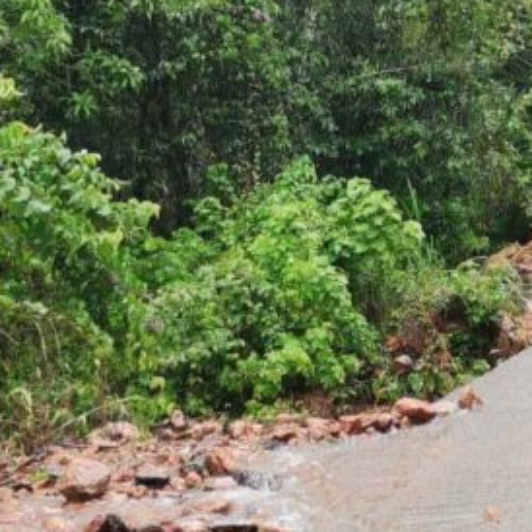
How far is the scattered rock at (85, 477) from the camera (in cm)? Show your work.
Edge pixels: (58, 480), (111, 480)
True span ≈ 27.9 cm
Span in the image = 111 - 58 = 53 px
Focal length ≈ 1090 px
Distance from the camera = focal length * true span / span in the image = 1090 * 27.9 / 53 = 573.8 cm
